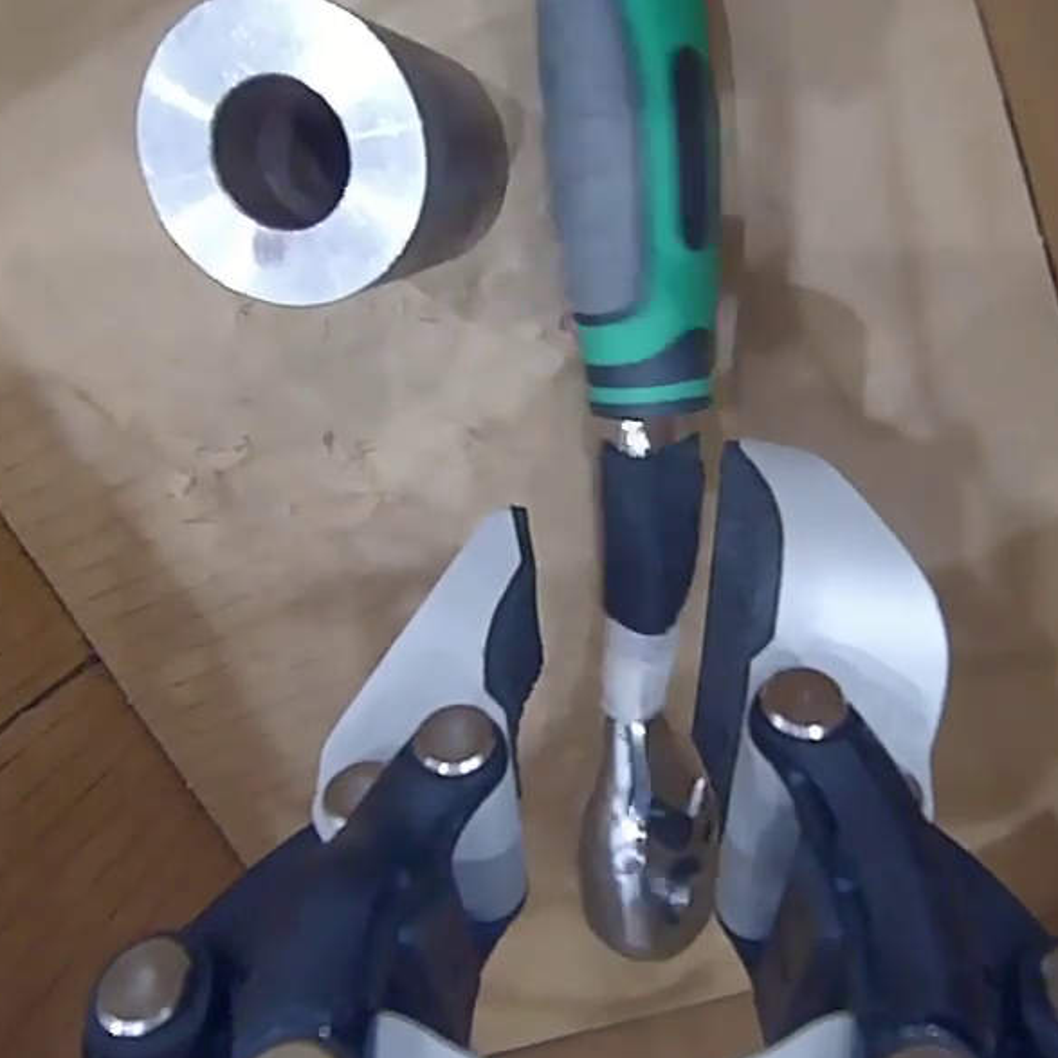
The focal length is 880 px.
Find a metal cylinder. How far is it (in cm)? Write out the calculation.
Position in the image: (386, 139)
Endpoints: (248, 294), (376, 25)
Span in pixels = √((376 − 248)² + (294 − 25)²) = 298 px
Physical span ≈ 3.9 cm
Distance = focal length × physical span ÷ span in pixels = 880 × 3.9 ÷ 298 = 11.5 cm
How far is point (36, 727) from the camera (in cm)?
18.0
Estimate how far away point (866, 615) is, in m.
0.10
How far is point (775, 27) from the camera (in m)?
0.15
